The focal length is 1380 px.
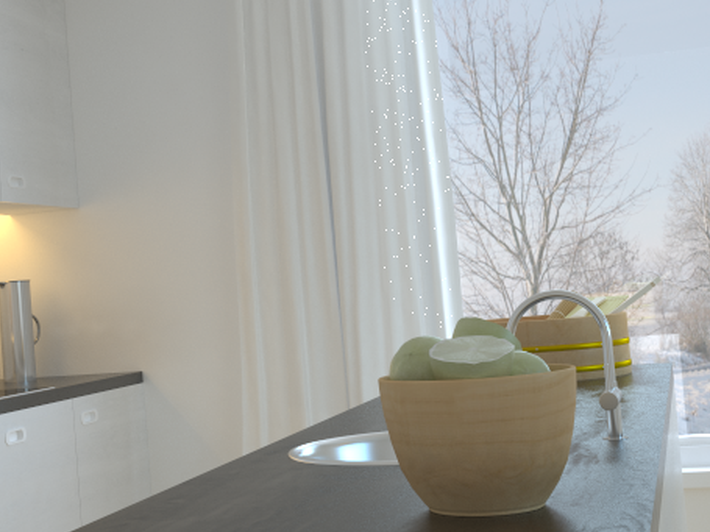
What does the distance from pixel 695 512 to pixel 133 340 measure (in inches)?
76.7

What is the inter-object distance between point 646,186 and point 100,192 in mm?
1873

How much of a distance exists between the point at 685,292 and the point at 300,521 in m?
3.29

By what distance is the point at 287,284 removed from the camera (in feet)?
15.2

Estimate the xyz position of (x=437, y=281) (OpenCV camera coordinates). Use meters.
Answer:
(0.26, 0.05, 4.54)

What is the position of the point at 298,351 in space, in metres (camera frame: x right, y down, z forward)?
(-0.19, 0.29, 4.62)

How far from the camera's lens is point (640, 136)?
4.57 meters

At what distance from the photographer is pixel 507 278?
4.67 meters

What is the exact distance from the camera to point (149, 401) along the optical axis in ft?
15.9

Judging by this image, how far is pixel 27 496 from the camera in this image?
393cm

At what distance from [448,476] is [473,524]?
0.18 feet

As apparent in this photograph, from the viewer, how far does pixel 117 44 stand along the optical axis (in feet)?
16.0

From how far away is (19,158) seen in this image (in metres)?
4.48

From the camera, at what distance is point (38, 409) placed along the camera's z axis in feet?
13.3

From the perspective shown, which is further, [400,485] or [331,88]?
[331,88]

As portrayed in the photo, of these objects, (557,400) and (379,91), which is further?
(379,91)

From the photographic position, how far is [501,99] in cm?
467

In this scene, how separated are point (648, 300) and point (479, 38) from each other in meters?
1.02

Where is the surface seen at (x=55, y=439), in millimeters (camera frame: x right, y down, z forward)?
(-909, 527, 4139)

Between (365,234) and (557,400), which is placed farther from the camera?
(365,234)

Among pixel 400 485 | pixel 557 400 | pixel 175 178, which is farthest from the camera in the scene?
pixel 175 178

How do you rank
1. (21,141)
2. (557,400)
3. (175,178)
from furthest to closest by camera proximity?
1. (175,178)
2. (21,141)
3. (557,400)

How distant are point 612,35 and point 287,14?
1.07 metres
